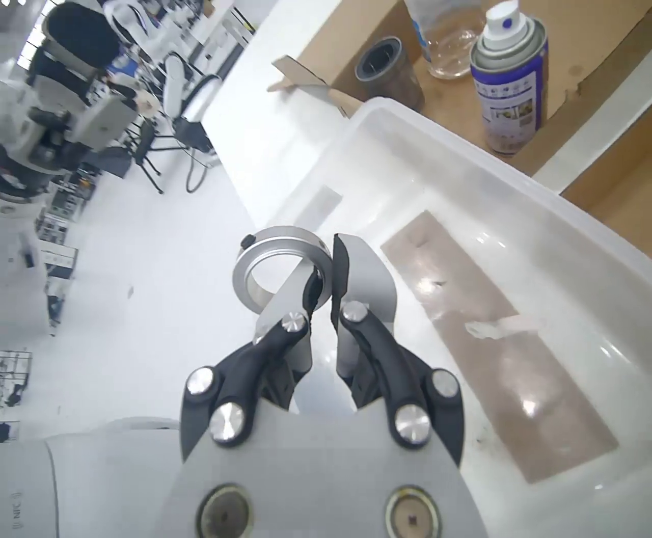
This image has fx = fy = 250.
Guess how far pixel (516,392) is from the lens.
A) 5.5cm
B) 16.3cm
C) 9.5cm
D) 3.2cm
B
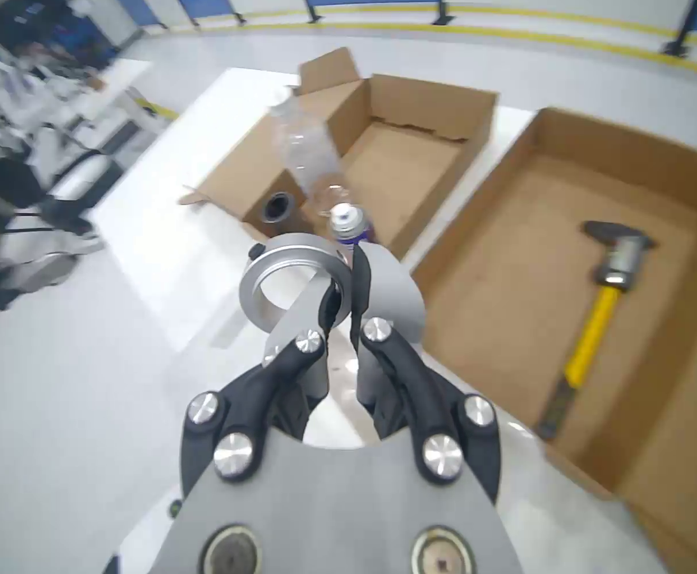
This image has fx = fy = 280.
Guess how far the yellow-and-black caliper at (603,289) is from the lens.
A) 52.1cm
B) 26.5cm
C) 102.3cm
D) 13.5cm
B
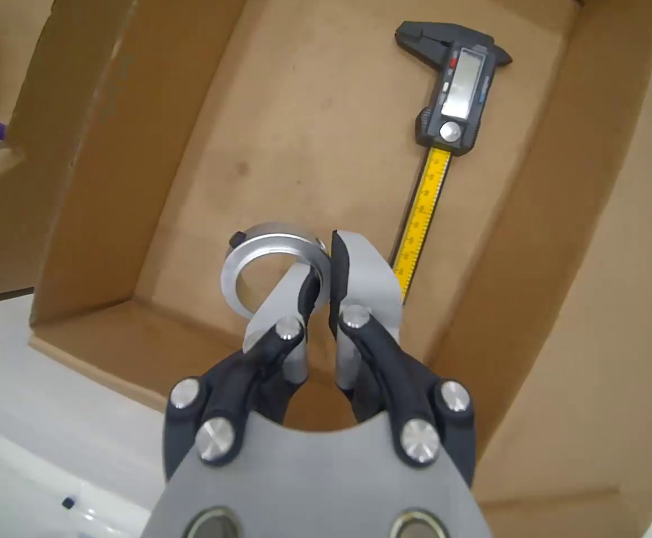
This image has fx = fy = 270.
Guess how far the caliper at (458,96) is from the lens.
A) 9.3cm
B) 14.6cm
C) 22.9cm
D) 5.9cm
B
